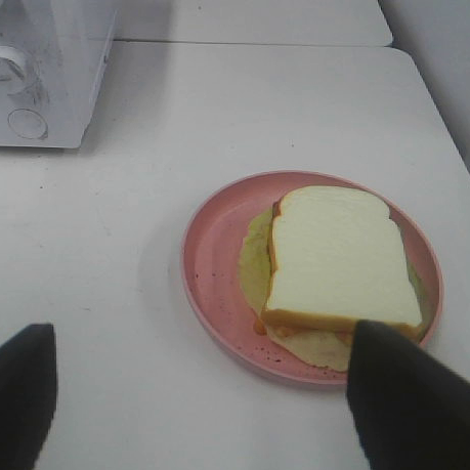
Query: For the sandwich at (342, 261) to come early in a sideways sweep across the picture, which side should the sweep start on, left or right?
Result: Right
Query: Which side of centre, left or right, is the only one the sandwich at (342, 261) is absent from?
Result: Left
